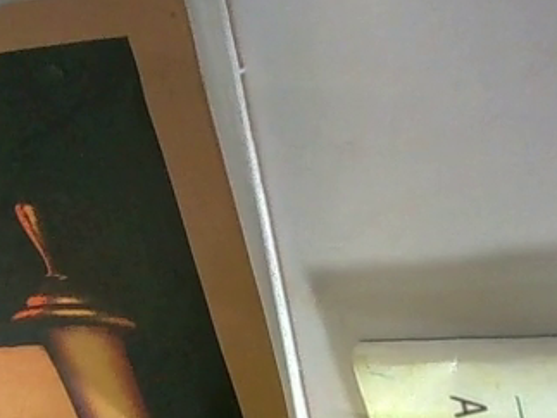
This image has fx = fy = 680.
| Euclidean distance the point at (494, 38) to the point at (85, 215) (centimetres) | 5 |
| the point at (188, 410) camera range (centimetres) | 9 |
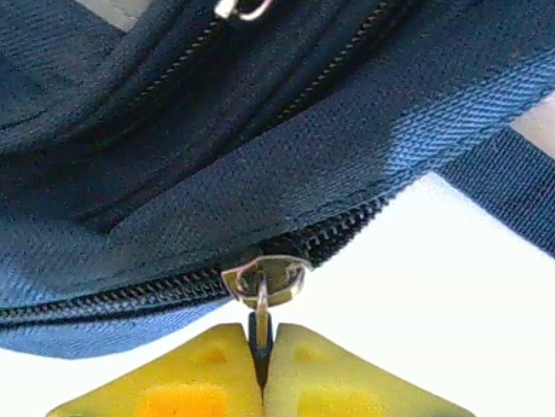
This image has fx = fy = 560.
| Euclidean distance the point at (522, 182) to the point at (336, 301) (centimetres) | 7 |
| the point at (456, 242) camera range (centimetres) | 18 |
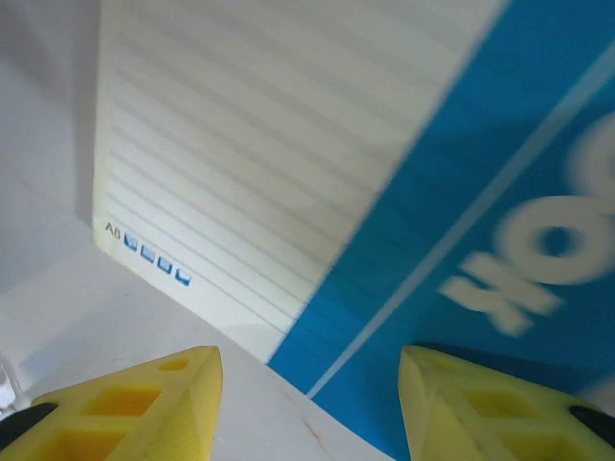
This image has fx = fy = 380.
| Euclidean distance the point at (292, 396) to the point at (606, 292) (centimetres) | 10 |
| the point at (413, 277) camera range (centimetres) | 9 |
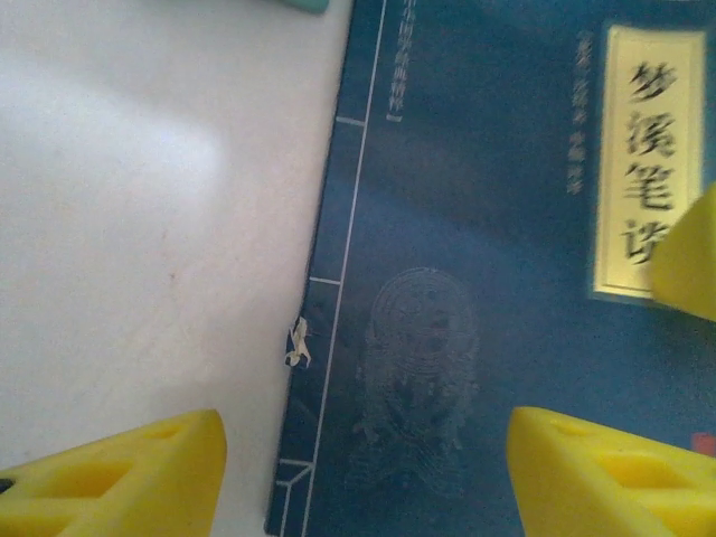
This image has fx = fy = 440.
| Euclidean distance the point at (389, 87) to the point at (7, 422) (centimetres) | 14 |
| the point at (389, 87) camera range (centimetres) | 14 |
